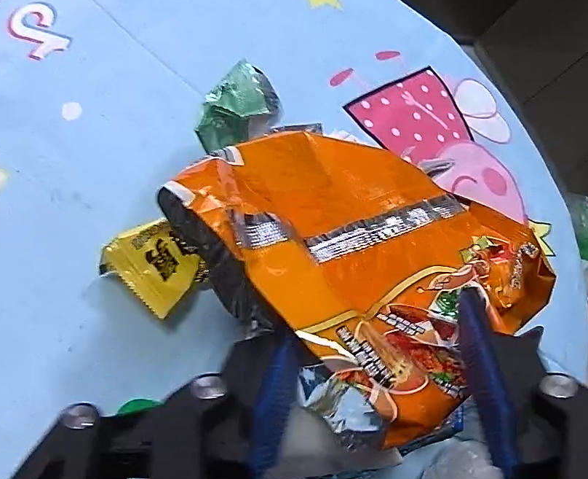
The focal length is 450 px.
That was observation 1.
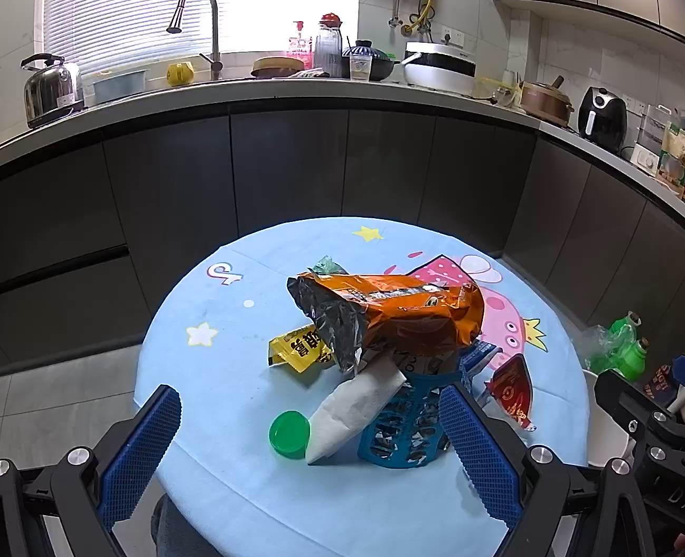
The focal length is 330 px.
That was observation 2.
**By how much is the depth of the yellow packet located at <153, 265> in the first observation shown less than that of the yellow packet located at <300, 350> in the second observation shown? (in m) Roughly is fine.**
0.10 m

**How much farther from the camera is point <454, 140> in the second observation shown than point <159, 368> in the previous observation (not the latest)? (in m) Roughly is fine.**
0.87 m

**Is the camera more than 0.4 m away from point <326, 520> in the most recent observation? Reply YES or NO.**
NO

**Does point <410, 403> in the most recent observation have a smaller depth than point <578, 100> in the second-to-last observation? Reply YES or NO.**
YES

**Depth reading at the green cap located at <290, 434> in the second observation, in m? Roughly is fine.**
0.25 m

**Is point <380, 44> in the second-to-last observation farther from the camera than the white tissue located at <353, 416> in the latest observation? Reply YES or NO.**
YES

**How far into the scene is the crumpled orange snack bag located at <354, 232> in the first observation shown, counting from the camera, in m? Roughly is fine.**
0.16 m

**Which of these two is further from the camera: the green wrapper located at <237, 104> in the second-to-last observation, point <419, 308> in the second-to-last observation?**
The green wrapper located at <237, 104> in the second-to-last observation

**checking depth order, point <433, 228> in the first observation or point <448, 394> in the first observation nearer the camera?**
Point <448, 394> in the first observation

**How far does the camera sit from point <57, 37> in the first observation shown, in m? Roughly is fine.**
0.25 m

